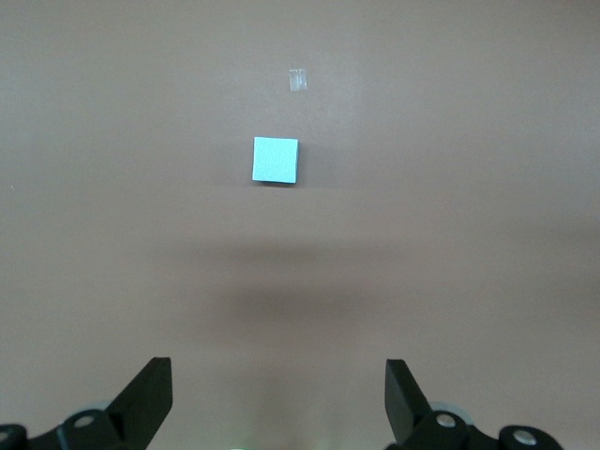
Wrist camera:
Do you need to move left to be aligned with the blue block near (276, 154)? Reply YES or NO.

YES.

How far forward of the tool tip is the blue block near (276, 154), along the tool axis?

0.360 m along the approach axis.

